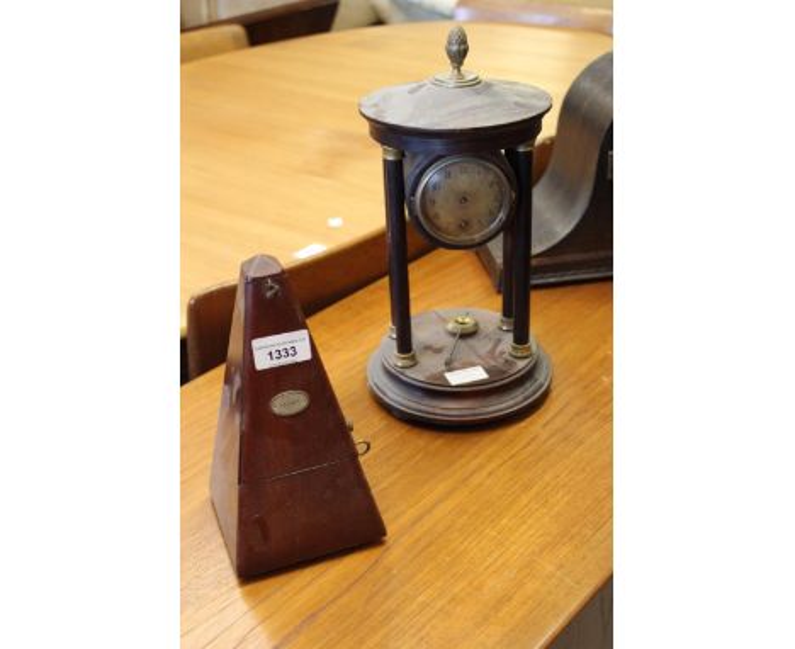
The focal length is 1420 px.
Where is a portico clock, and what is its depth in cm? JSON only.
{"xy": [457, 211], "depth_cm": 114.8}
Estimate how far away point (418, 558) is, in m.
1.053
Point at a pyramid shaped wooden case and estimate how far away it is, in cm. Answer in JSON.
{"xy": [282, 439], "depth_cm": 102.4}
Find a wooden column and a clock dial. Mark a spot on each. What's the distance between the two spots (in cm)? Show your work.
Wooden column: pixel (398, 257), depth ~ 119.6 cm
Clock dial: pixel (462, 201), depth ~ 114.5 cm
Gap across the image ~ 6.8 cm
Depth gap = 119.6 - 114.5 = 5.1 cm
Total distance = sqrt(gap across the image**2 + depth gap**2) = sqrt(6.8**2 + 5.1**2) = 8.5 cm
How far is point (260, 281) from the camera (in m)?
0.999
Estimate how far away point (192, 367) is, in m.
1.303
